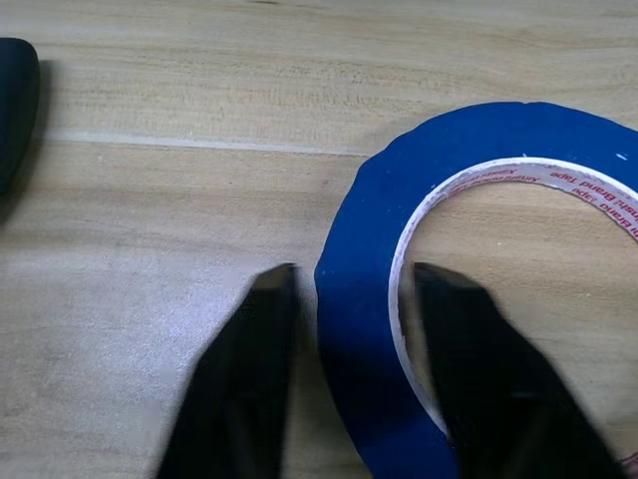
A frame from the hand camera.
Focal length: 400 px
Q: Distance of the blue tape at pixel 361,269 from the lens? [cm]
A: 9.5 cm
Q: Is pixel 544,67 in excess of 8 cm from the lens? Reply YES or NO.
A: YES
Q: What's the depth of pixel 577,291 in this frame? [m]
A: 0.111 m
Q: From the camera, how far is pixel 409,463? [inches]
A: 3.2 in
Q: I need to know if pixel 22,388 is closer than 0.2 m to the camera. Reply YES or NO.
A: YES
